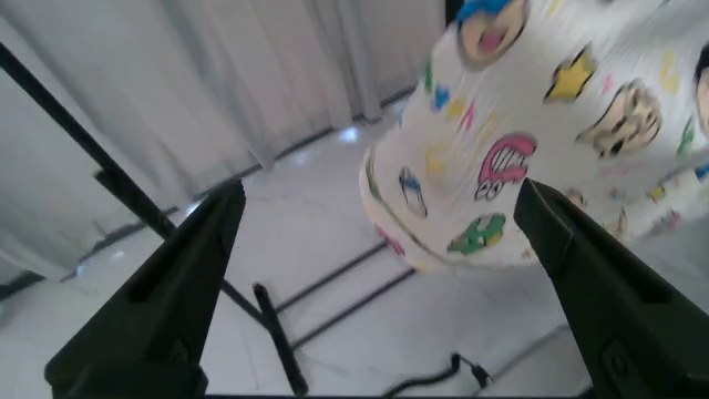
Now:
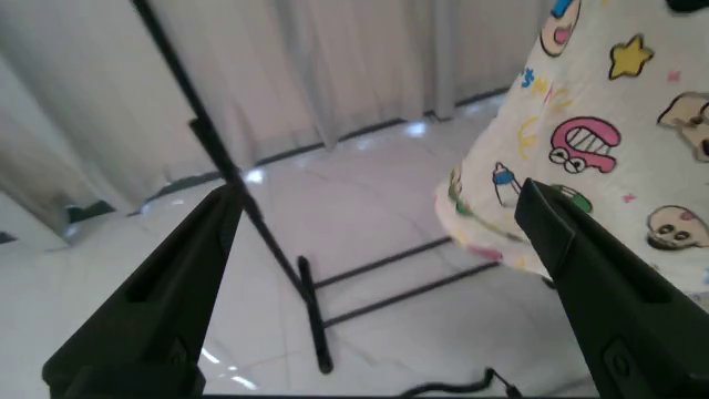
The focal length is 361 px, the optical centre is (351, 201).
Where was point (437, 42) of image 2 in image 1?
[350, 48]
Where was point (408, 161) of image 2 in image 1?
[346, 167]
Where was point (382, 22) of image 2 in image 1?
[294, 37]
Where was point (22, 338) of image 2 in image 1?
out of view
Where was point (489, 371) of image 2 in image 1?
[455, 357]
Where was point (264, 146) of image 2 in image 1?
[199, 179]
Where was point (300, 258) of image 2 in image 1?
[256, 286]
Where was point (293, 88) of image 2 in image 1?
[216, 115]
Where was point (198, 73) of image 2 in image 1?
[111, 117]
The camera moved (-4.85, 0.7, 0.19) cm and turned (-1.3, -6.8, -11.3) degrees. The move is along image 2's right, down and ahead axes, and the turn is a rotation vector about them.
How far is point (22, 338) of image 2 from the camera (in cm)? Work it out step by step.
In image 1: out of view, so can't triangulate
Depth by eye ≈ 128.9 cm
